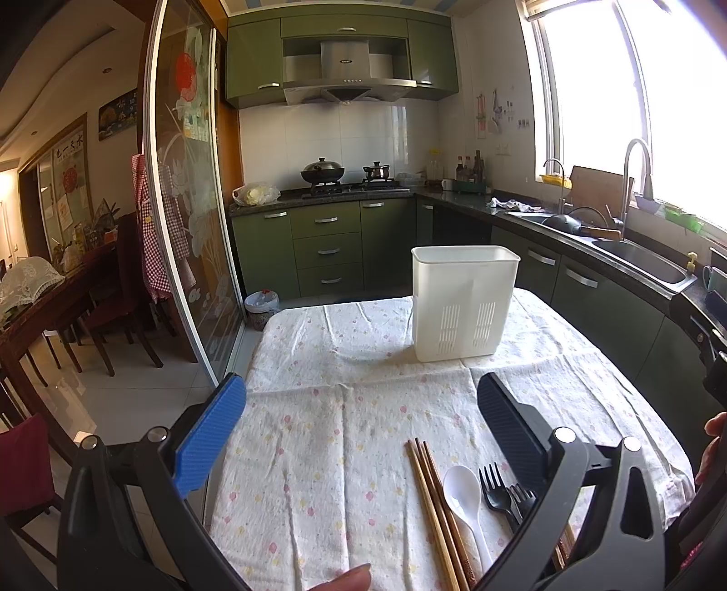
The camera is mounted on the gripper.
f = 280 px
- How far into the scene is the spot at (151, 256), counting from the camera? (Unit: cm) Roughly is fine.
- 110 cm
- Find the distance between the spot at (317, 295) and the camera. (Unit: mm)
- 2077 mm
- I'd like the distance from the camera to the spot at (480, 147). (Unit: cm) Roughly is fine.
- 175 cm
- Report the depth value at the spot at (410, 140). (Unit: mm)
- 2177 mm
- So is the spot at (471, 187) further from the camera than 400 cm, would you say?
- no
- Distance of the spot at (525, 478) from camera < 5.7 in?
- yes
